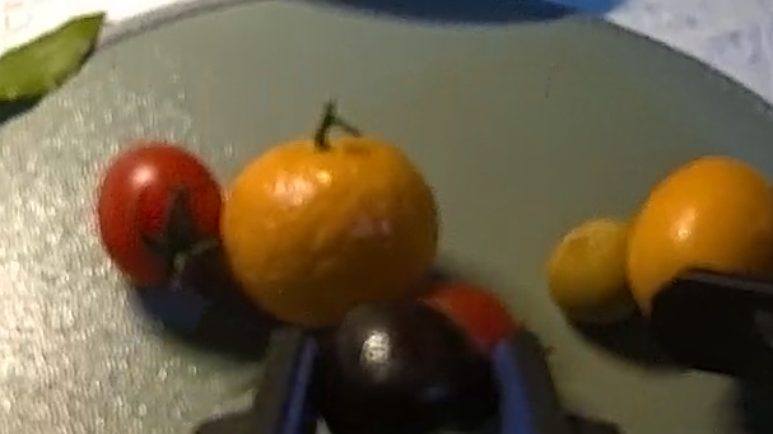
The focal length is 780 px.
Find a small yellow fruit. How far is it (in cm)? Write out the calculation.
Pixel: (592, 265)
Opposite edges: (586, 221), (591, 323)
Size in pixels = √((591 − 586)² + (323 − 221)²) = 102 px
Real size ≈ 2.3 cm
Distance from the camera = focal length × real size ÷ size in pixels = 780 × 2.3 ÷ 102 = 17.6 cm
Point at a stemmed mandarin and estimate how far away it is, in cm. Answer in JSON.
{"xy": [331, 227], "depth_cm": 14.4}
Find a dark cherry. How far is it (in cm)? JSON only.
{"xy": [401, 382], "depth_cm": 11.1}
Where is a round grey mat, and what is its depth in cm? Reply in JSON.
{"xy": [0, 363], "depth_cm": 14.8}
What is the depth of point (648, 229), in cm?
14.3
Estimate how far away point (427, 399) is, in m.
0.11
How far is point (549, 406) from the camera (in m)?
0.10
